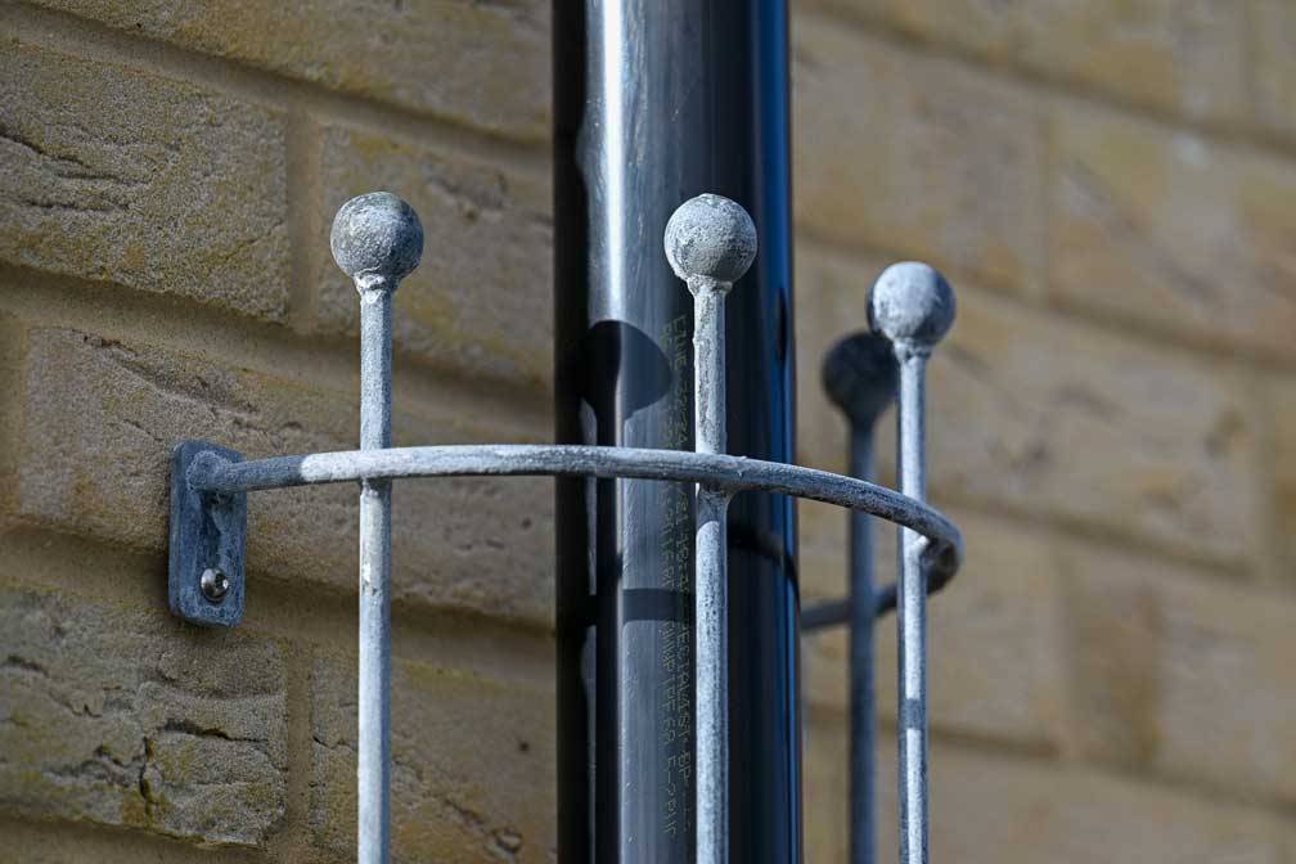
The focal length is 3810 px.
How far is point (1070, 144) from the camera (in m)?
1.365
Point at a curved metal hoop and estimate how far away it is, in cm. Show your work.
Position in the image: (588, 464)
Edges: (198, 458), (957, 529)
Apparent size = √((957 - 198)² + (529 - 458)²) = 762 px
Actual size ≈ 18.7 cm
Depth = focal length · actual size / apparent size = 3810 · 18.7 / 762 = 93.5 cm
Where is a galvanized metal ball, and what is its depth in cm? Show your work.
Position in the image: (860, 376)
Edges: (860, 333), (860, 424)
Apparent size = 424 - 333 = 91 px
Actual size ≈ 2.6 cm
Depth = focal length · actual size / apparent size = 3810 · 2.6 / 91 = 108.9 cm
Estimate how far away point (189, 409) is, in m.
1.016
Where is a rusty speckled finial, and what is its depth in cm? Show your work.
Position in the image: (376, 239)
Edges: (370, 192), (381, 287)
Apparent size = √((381 - 370)² + (287 - 192)²) = 96 px
Actual size ≈ 2.4 cm
Depth = focal length · actual size / apparent size = 3810 · 2.4 / 96 = 95.2 cm
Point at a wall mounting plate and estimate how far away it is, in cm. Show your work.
Position in the image: (206, 544)
Edges: (198, 441), (211, 626)
Apparent size = √((211 - 198)² + (626 - 441)²) = 185 px
Actual size ≈ 4.9 cm
Depth = focal length · actual size / apparent size = 3810 · 4.9 / 185 = 100.9 cm
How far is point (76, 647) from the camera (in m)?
0.979
